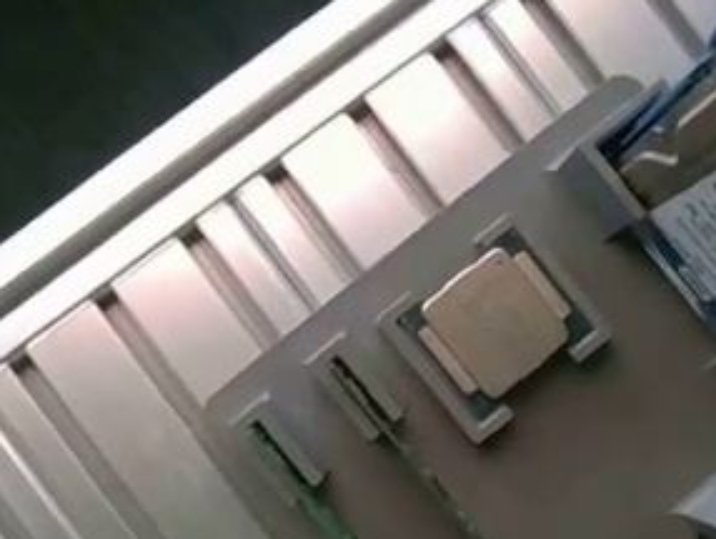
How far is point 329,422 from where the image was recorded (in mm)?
362

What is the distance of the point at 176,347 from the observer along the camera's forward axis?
374 mm

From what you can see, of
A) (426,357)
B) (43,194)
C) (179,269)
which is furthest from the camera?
(43,194)

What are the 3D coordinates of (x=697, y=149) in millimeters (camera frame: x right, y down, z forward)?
(95, -33, 276)

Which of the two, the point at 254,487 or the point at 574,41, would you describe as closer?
the point at 254,487

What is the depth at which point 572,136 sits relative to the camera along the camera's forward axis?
37.6 centimetres

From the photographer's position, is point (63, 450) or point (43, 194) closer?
point (63, 450)

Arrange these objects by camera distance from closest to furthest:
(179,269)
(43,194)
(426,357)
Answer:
1. (426,357)
2. (179,269)
3. (43,194)

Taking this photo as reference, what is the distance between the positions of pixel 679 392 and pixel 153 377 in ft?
0.650

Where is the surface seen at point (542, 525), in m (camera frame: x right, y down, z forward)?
(0.068, 0.094, 0.356)

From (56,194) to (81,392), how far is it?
3.025ft

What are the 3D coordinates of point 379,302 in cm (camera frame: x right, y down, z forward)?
(0.8, 1.3, 36.7)

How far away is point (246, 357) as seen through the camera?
37.3 cm

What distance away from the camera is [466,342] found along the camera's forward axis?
0.352m

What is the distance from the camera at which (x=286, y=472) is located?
340 mm

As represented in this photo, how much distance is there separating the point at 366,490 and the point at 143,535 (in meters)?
0.086

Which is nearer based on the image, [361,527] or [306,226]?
[361,527]

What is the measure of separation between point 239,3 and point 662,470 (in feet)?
3.415

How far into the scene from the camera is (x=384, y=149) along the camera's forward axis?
389 millimetres

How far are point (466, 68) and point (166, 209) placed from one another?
0.127m

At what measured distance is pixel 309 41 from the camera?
389 mm

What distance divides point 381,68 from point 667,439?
17.8cm

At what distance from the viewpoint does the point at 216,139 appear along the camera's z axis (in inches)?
15.20
